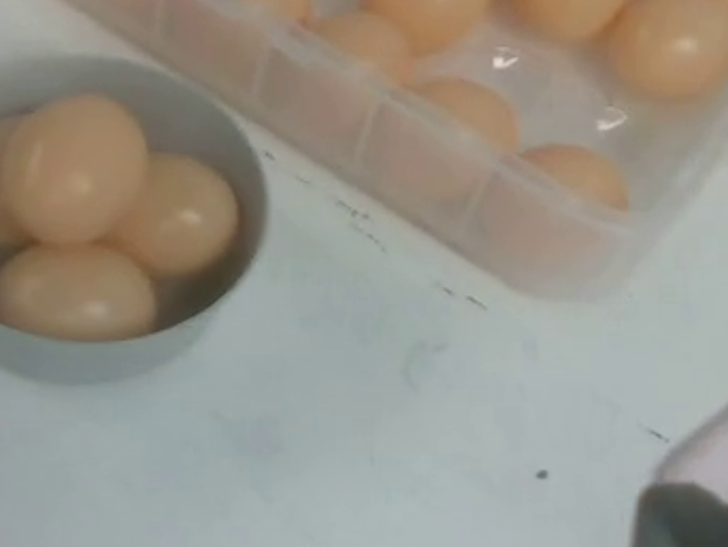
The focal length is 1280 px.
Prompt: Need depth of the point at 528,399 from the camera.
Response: ~0.442 metres

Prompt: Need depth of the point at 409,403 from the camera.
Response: ~0.432 metres

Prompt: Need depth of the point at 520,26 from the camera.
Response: ~0.533 metres

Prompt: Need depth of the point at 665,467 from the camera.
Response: ~0.437 metres

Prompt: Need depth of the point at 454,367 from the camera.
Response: ~0.444 metres

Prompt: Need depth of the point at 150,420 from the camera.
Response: ~0.411 metres

